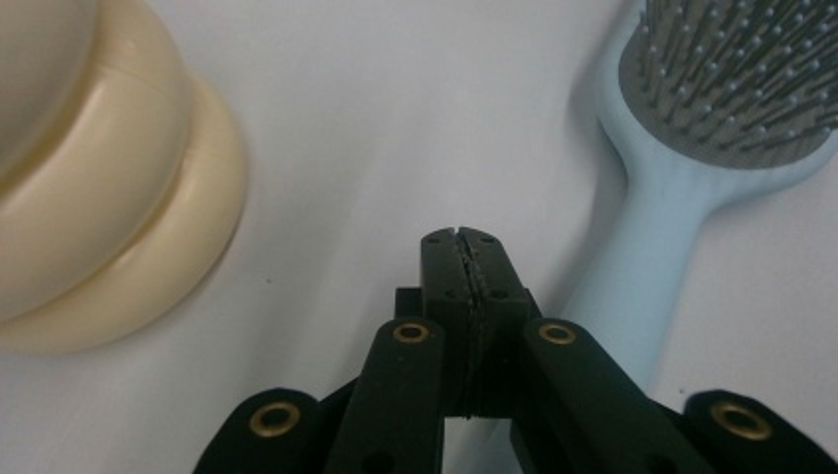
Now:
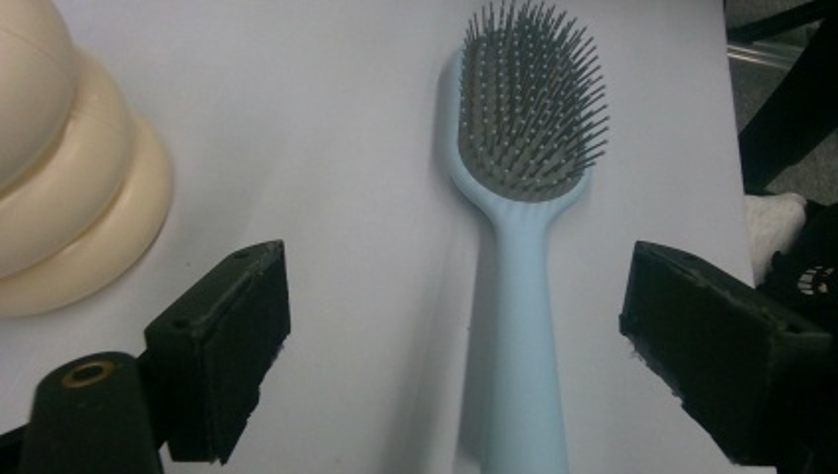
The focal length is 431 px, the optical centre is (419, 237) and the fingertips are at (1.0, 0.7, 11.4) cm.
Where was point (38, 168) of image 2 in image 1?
[50, 148]
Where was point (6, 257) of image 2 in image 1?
[23, 285]
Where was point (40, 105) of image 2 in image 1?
[29, 47]
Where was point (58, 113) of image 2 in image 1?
[66, 64]
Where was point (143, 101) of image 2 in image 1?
[213, 65]
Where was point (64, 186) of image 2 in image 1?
[90, 180]
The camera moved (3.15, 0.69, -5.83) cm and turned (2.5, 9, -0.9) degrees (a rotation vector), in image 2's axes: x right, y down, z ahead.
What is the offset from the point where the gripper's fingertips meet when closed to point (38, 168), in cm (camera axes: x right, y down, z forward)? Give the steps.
In image 1: (50, 148)
Lens distortion: small
With the camera's turn undone = (50, 148) rotated by (-2.5, -9, 0.9) degrees = (-81, 147)
Parallax in x = -81 - 38 = -119 px
Pixels from centre = -81 - 419 = -500 px
Depth = (focal length * move right - pixels from centre * move ahead) / parallax = (431 * 3.15 - (-500) * (-5.83)) / (-119) = (1357.65 - 2915) / (-119) = -1557.35 / (-119) = 13.1 cm
Right of the camera = (x - centre x) * depth / focal length = (38 - 419) * 13.1 / 431 = -11.6 cm
Down from the camera = (y - centre y) * depth / focal length = (168 - 237) * 13.1 / 431 = -2.1 cm
From the fingertips = (right, down, depth) - fingertips = (-11.6, -2.1, 13.1) - (1.0, 0.7, 11.4) = (-12.6, -2.8, 1.7) cm
If I closed now, would that point be between the fingertips? no
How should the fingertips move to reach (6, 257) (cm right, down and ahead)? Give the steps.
In image 1: (23, 285)
Lens distortion: small
With the camera's turn undone = (23, 285) rotated by (-2.5, -9, 0.9) degrees = (-129, 307)
Parallax in x = -129 - 6 = -135 px
Pixels from centre = -129 - 419 = -548 px
Depth = (focal length * move right - pixels from centre * move ahead) / parallax = (431 * 3.15 - (-548) * (-5.83)) / (-135) = (1357.65 - 3194.84) / (-135) = -1837.19 / (-135) = 13.6 cm
Right of the camera ~ -13.2 cm
Down from the camera ~ 0.7 cm
From the fingertips = (right, down, depth) - fingertips = (-13.2, 0.7, 13.6) - (1.0, 0.7, 11.4) = (-14.2, 0.0, 2.2) cm
If I closed now, would that point be between the fingertips? no
